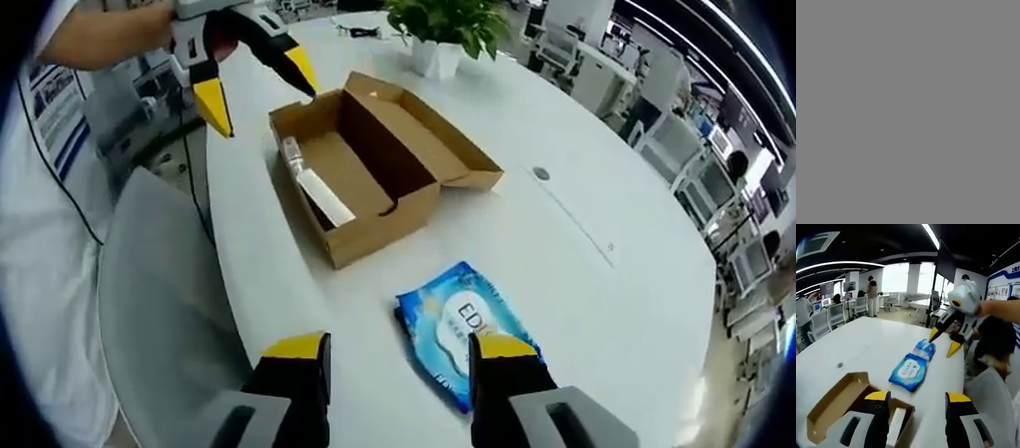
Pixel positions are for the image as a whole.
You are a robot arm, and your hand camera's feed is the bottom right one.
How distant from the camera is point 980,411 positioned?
6.88 inches

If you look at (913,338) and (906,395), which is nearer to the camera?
(906,395)

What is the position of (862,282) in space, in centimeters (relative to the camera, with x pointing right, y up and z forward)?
(-298.5, 350.9, 517.2)

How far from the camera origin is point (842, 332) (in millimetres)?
792

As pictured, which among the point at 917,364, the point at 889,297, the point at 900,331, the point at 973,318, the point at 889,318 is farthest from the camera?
the point at 889,297

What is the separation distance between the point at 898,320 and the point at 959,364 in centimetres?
286.3

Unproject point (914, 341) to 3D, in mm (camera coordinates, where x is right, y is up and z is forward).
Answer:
(47, -34, 680)

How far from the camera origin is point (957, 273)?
11.122ft

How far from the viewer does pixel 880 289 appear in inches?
197.67

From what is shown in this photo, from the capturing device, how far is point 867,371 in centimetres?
41.7

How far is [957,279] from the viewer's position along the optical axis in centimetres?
348.3

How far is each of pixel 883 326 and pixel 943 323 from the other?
0.712 m

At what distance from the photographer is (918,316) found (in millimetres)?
2427

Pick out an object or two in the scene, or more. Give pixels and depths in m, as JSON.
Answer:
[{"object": "open shoe box", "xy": [843, 403], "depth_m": 0.204}]

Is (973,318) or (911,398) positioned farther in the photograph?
(911,398)

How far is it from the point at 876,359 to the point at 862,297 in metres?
2.924

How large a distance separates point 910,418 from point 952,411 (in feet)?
0.656

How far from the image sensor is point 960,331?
0.731 feet
